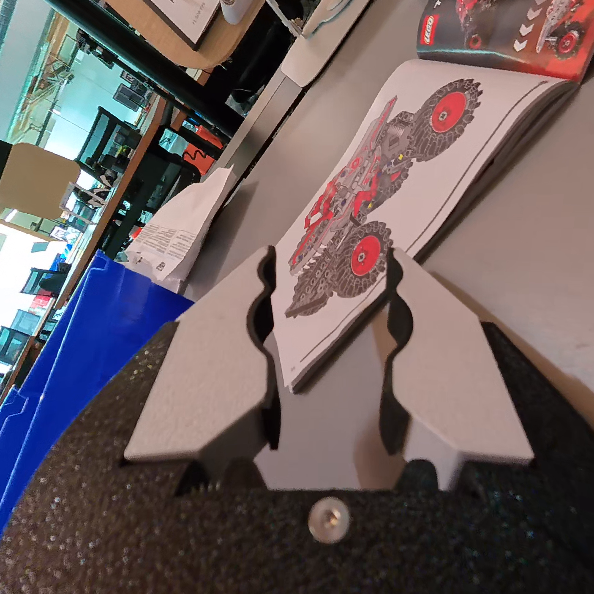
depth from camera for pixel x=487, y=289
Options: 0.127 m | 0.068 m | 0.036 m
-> 0.127 m
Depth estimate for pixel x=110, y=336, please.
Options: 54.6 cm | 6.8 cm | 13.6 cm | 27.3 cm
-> 27.3 cm
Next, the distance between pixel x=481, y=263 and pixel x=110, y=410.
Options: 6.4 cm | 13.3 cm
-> 13.3 cm
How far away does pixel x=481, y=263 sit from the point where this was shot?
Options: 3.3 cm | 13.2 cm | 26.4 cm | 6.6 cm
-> 13.2 cm
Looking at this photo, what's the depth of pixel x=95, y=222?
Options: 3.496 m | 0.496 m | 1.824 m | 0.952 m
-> 1.824 m
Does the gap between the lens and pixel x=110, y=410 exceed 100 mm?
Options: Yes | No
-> No
